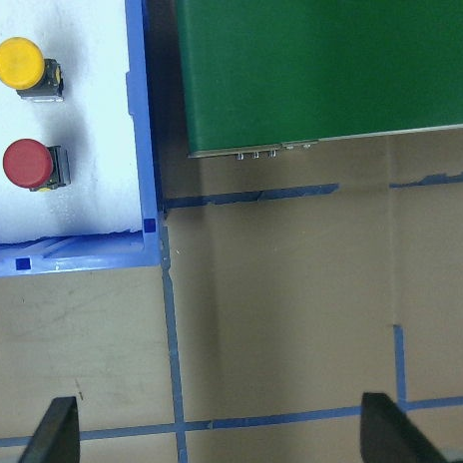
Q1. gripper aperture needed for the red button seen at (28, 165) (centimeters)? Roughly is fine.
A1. Somewhere near 4 centimeters.

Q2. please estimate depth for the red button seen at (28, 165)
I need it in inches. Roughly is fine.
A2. Looks like 14 inches.

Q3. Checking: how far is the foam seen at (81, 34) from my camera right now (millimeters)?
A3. Estimated at 429 millimeters.

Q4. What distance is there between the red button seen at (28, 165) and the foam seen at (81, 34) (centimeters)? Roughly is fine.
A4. My estimate is 15 centimeters.

